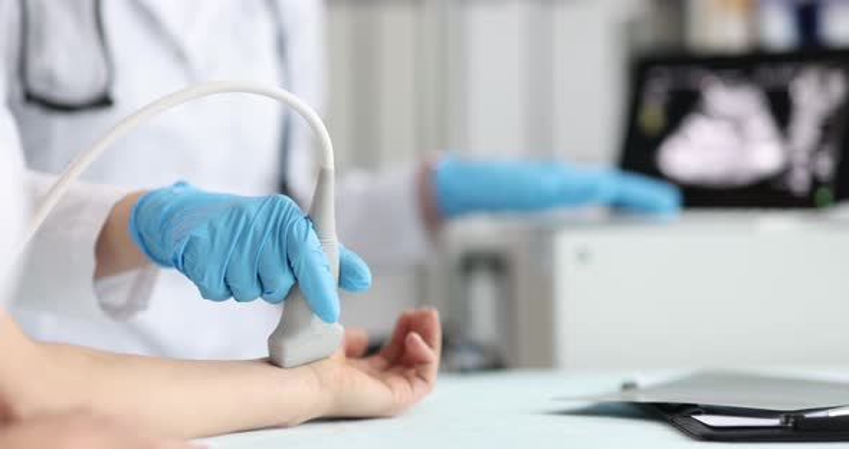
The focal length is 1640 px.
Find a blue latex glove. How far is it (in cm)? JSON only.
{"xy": [543, 187], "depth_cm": 147.3}
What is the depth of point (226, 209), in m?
0.944
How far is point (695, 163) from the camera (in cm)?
162.6
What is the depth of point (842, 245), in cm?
141.1
